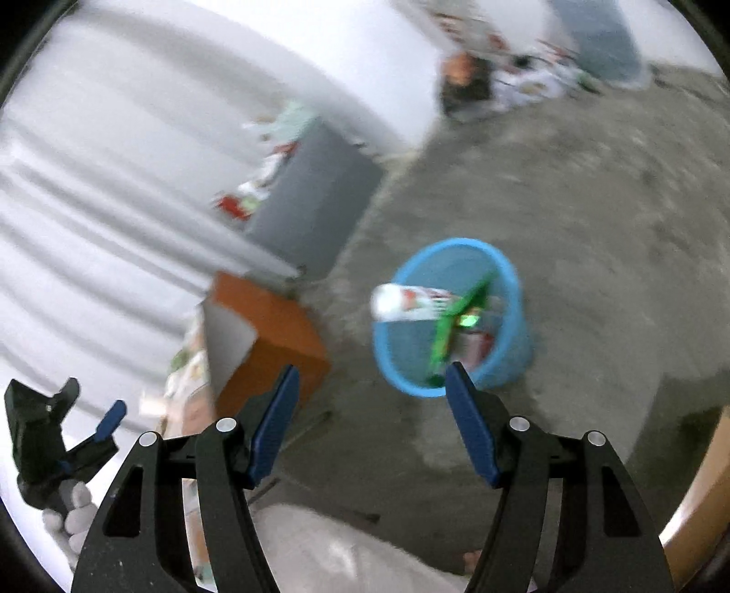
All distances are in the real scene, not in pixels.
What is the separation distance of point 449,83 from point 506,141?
11.57 inches

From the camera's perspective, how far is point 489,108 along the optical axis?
78.5 cm

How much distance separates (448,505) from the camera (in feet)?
1.484

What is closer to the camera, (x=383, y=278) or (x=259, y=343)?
(x=259, y=343)

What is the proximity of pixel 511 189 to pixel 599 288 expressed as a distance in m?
0.370

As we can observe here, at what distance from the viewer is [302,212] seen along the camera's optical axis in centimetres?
102.8

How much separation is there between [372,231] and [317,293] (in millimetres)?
355

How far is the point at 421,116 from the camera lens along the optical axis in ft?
3.369

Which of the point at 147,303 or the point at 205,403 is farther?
the point at 147,303

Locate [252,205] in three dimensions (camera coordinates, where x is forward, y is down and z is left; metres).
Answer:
(1.026, -0.391, 0.484)

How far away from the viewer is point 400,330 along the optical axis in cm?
46.7

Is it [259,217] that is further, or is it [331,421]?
[259,217]

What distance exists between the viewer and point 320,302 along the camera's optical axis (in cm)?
114.1

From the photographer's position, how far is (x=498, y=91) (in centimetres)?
69.9

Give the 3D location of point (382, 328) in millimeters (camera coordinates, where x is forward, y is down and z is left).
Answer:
(453, 43, -16)

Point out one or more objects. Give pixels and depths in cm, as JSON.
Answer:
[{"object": "orange-brown box", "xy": [269, 338], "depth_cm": 76.0}, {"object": "can", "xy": [411, 304], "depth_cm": 40.7}, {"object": "basket", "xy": [507, 283], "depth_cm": 34.5}]

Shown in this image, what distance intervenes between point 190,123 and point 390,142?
94.1 cm

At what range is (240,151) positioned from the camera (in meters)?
1.085
